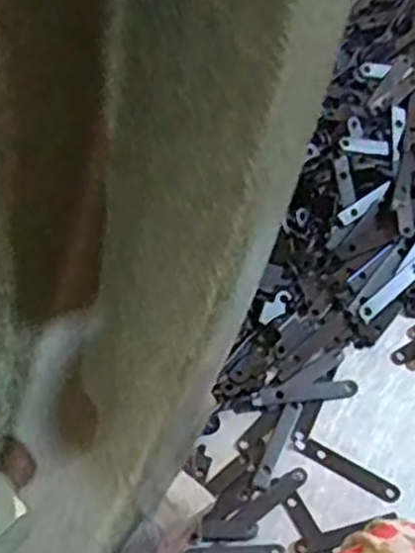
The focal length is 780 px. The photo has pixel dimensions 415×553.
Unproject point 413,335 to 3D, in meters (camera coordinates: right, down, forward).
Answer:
(0.107, 0.031, 0.408)

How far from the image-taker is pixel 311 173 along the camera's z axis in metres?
0.434

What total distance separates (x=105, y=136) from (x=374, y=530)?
221 mm

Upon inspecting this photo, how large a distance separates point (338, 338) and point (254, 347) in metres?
0.044

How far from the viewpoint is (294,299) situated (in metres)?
0.416

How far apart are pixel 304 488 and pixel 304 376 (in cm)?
5.9

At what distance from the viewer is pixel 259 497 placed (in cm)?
36.2

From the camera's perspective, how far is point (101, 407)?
14.9 centimetres

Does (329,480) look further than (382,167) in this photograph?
No

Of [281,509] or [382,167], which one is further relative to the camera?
[382,167]

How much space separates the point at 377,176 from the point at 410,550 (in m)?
0.228

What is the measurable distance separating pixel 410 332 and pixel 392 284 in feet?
0.092

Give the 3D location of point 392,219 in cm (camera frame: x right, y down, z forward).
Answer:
(10.0, -3.0, 43.3)

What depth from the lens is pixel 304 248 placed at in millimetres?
424

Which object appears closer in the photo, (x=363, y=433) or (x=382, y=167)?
(x=363, y=433)

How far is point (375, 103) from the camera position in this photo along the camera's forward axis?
47.0cm

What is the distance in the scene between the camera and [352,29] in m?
0.522

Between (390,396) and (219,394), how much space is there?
8.6cm

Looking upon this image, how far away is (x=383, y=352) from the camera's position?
40.4 cm

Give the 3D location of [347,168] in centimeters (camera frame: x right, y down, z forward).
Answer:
(7.5, -5.7, 43.3)

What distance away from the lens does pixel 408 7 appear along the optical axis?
20.10 inches
